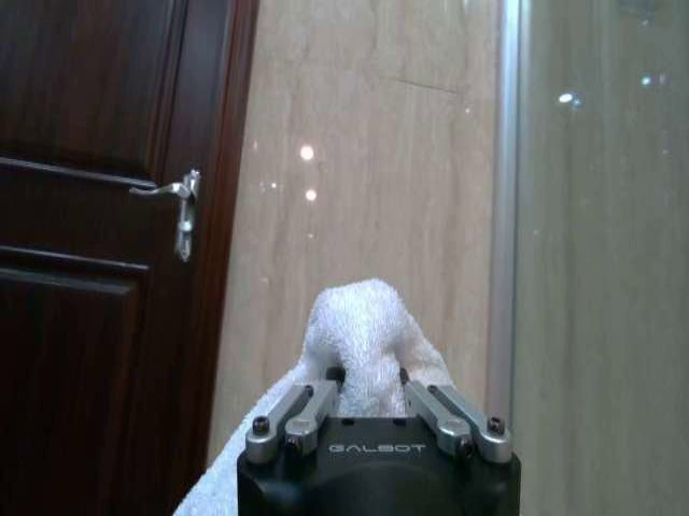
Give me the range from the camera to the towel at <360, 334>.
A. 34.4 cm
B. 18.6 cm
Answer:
B
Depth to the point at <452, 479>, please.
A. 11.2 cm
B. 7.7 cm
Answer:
A
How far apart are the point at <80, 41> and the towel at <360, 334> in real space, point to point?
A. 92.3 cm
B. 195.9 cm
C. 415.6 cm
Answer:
A
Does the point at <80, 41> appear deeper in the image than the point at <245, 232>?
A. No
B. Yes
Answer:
B
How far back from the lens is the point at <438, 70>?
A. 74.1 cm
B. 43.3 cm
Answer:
A
